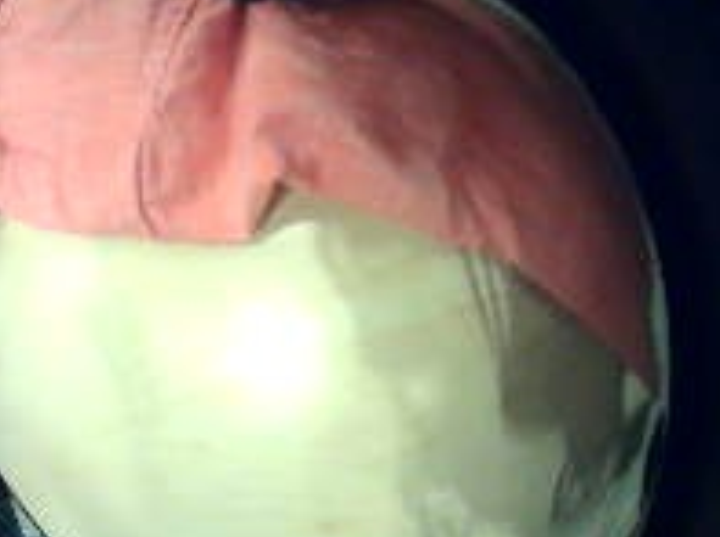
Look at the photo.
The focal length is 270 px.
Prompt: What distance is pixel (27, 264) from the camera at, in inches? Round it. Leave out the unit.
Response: 2

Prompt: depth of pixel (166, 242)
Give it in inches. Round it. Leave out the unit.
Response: 2

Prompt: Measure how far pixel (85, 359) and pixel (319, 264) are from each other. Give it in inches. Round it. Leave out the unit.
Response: 3

